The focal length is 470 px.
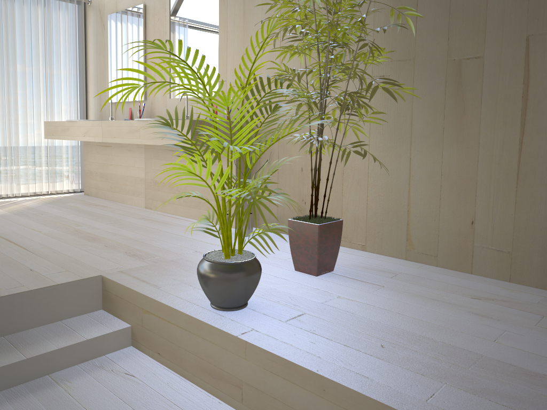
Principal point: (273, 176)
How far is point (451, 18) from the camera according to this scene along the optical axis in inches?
95.0

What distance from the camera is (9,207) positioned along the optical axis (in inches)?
165

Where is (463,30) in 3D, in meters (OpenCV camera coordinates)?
(0.95, -0.74, 2.37)

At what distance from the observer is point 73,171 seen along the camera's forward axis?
503cm

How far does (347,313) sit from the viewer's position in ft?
6.08

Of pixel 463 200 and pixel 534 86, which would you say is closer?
pixel 534 86

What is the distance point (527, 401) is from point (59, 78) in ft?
16.0

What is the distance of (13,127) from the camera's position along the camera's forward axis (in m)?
4.63

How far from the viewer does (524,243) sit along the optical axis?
2.23 metres

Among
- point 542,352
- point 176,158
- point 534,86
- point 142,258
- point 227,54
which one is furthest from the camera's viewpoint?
point 176,158

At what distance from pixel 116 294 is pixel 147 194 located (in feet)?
6.92

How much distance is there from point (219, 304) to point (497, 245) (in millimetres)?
1403

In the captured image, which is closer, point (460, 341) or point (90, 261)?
point (460, 341)

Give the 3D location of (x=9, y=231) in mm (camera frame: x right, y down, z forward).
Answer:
(-1795, 372, 3213)

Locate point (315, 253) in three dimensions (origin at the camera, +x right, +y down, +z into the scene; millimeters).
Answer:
(206, 371, 2289)

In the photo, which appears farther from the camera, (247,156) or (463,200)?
(463,200)

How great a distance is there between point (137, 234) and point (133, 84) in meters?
1.64

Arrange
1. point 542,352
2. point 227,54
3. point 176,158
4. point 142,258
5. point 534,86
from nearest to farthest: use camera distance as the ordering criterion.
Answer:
point 542,352 → point 534,86 → point 142,258 → point 227,54 → point 176,158

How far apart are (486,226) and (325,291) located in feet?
2.96

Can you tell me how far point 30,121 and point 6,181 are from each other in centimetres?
62

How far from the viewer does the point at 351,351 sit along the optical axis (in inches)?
60.1

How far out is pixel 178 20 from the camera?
3992 mm

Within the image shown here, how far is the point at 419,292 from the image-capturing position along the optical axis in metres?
2.12
